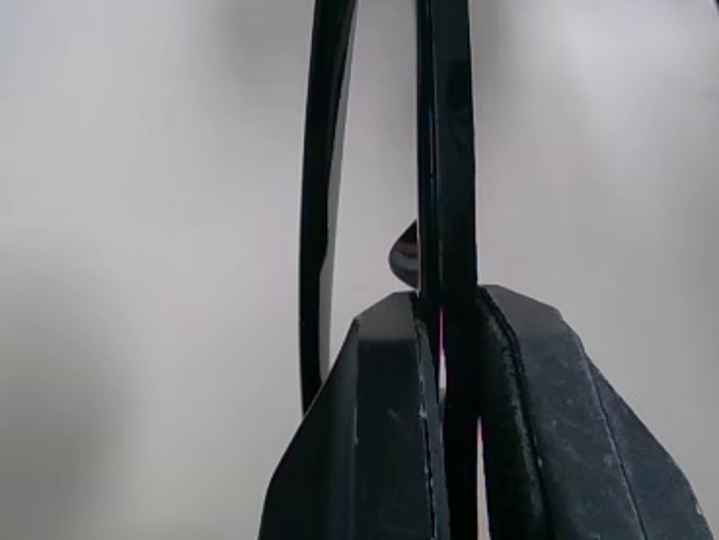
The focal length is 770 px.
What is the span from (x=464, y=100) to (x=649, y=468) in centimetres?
4.4

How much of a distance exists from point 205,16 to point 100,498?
0.475 ft

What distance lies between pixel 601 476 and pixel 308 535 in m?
0.025

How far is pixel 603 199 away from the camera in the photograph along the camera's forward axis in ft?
0.780

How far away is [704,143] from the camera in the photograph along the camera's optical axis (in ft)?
0.854

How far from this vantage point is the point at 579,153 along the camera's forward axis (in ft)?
0.801

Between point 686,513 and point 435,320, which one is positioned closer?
point 686,513

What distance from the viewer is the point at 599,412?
70mm

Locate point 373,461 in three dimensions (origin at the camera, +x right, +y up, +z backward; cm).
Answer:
(0.1, -1.6, -6.5)

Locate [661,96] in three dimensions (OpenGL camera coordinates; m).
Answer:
(0.107, 0.062, -0.266)

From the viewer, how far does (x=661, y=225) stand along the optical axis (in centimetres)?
23.9

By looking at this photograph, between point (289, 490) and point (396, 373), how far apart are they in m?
0.016

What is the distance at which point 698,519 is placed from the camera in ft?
0.208

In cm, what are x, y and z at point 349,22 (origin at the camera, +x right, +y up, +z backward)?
(-0.2, 4.0, -12.3)

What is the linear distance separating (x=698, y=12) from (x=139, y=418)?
25.6 cm

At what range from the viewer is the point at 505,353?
0.253 ft

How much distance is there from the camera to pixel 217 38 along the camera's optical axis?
23.1 centimetres

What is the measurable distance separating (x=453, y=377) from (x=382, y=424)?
0.68 inches

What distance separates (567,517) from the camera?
0.061 meters
